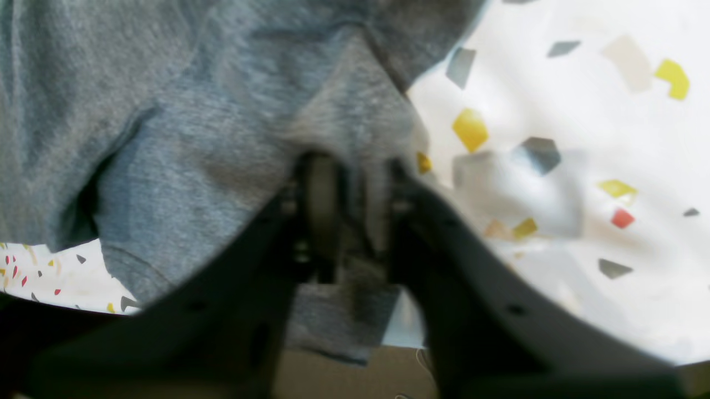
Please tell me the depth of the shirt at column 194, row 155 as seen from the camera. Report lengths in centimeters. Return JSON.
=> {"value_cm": 13.3}
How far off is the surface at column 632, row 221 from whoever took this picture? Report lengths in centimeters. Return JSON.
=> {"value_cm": 9.9}
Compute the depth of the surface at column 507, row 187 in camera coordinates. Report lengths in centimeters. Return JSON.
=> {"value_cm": 10.8}
